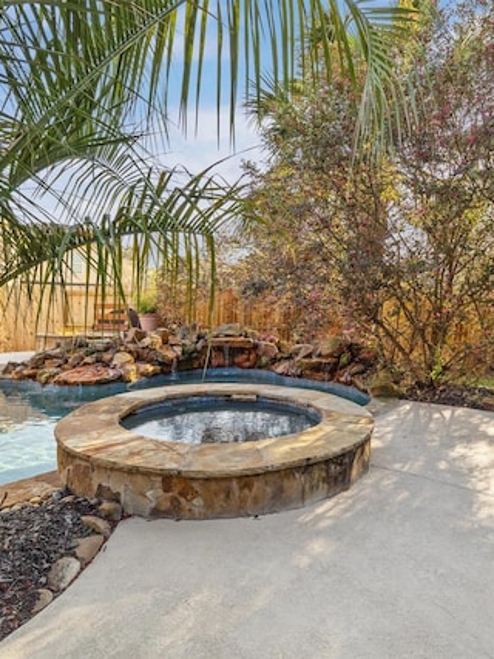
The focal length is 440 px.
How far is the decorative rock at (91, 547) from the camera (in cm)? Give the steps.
Endpoints: (101, 535), (78, 560)
Real span: about 18.5 cm
Apparent span = sqrt((101 - 78)^2 + (560 - 535)^2) = 34 px
Depth = focal length * real span / apparent span = 440 * 18.5 / 34 = 239.4 cm
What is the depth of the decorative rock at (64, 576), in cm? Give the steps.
Endpoints: (76, 558), (49, 588)
Real span: about 20.1 cm
Apparent span = sqrt((76 - 49)^2 + (588 - 558)^2) = 40 px
Depth = focal length * real span / apparent span = 440 * 20.1 / 40 = 221.1 cm
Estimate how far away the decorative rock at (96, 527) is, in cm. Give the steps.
Endpoints: (81, 517), (111, 531)
Real span: about 20.0 cm
Apparent span = sqrt((111 - 81)^2 + (531 - 517)^2) = 33 px
Depth = focal length * real span / apparent span = 440 * 20.0 / 33 = 266.7 cm
